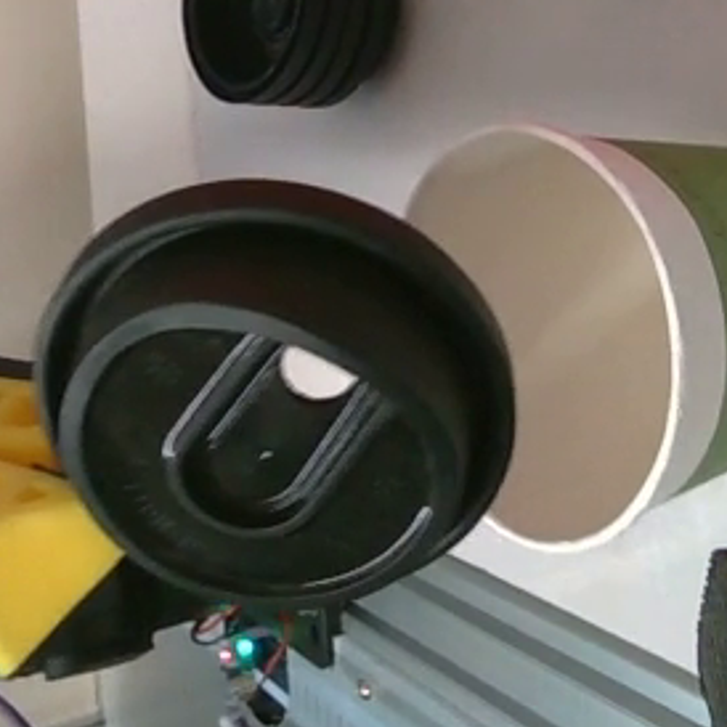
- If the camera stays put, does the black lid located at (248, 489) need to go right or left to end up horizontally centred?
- Right
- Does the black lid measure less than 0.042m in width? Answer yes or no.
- No
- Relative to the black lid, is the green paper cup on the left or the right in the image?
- Right
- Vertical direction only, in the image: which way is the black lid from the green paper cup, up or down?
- Down
